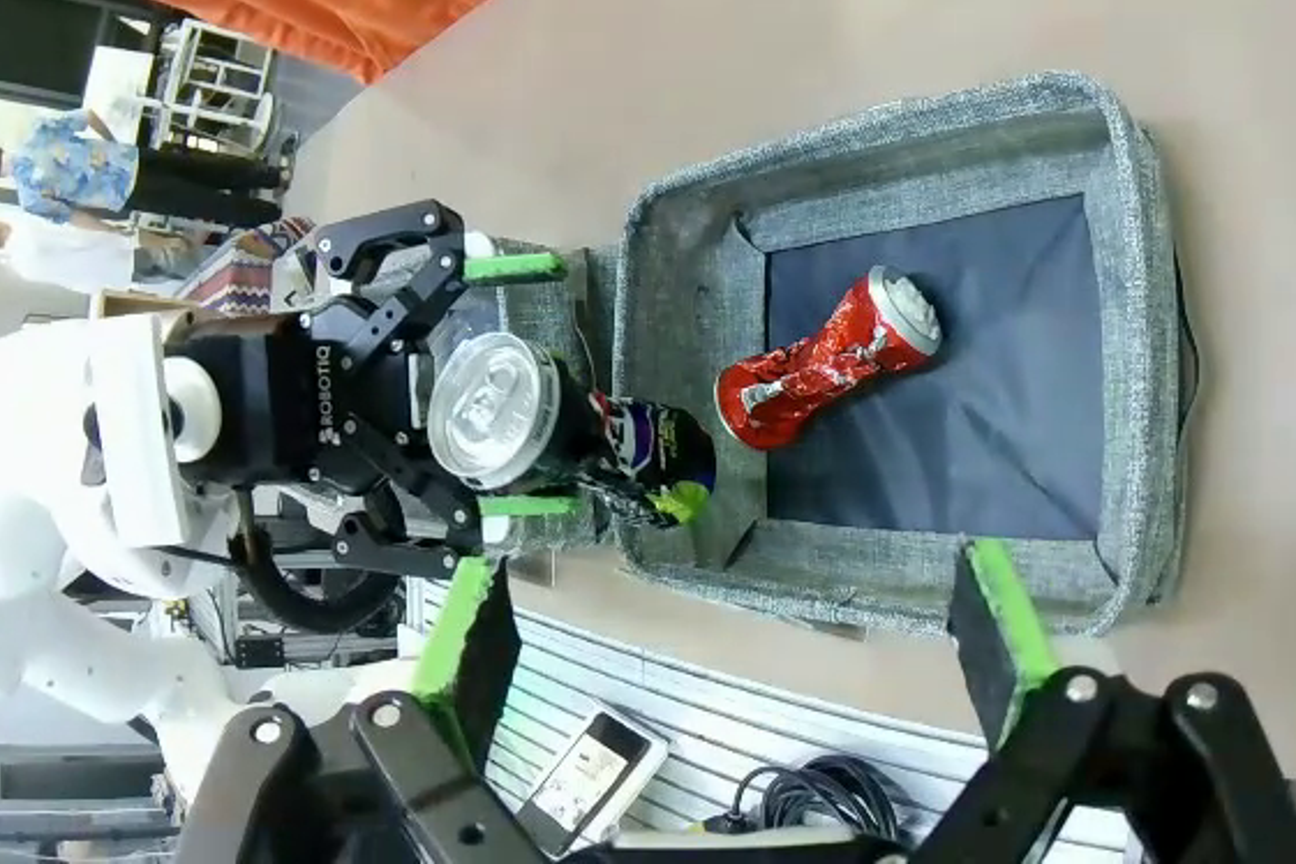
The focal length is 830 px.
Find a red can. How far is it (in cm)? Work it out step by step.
Pixel: (821, 366)
Edge pixels: (730, 430), (926, 298)
Size in pixels = √((926 - 730)² + (430 - 298)²) = 236 px
Actual size ≈ 12.7 cm
Depth = focal length · actual size / size in pixels = 830 · 12.7 / 236 = 44.7 cm
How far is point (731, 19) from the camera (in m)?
0.558
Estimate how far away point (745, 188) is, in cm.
45.3
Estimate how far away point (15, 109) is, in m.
3.898
